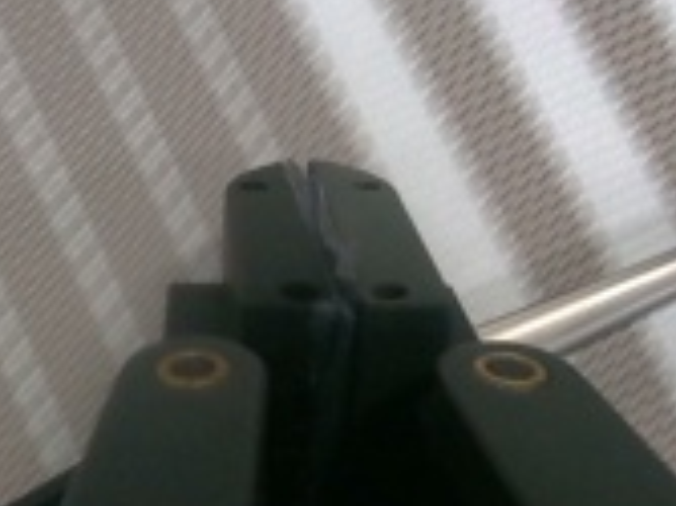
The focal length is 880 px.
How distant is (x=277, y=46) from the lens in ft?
0.38

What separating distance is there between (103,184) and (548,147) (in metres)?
0.06

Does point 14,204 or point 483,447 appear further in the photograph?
point 14,204

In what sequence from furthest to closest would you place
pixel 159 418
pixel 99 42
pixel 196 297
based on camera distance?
pixel 99 42 → pixel 196 297 → pixel 159 418

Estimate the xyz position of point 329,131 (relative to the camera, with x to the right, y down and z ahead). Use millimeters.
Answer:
(-1, -15, 115)

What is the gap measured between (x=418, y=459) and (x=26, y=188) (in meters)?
0.06

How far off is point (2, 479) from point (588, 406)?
66 mm

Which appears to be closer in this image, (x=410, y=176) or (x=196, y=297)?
(x=196, y=297)

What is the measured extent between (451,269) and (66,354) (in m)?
0.05

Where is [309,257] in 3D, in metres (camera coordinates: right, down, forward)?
(-0.003, 0.001, 0.091)

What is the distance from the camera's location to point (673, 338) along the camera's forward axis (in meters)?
0.12

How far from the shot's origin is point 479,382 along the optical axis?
0.260 feet

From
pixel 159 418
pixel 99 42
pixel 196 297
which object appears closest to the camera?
pixel 159 418

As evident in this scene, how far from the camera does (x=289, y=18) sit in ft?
0.38

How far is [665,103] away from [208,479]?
0.09 meters

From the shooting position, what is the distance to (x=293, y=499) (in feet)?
0.29

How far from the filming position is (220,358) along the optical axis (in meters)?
0.08

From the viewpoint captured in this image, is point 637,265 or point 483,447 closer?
point 483,447

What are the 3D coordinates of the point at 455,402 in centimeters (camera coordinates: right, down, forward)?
(1.0, 1.3, 7.7)

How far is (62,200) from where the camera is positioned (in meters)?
0.11

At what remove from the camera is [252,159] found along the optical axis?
0.369 ft

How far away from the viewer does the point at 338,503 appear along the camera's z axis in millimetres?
89

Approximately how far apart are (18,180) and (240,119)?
0.03 meters
